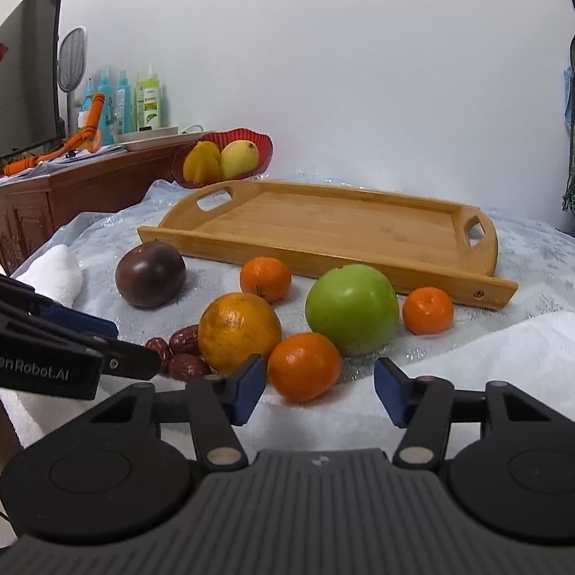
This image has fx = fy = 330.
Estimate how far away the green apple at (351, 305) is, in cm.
20.4
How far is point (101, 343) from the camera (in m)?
0.129
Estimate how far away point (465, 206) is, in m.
0.435
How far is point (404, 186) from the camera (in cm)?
77.0
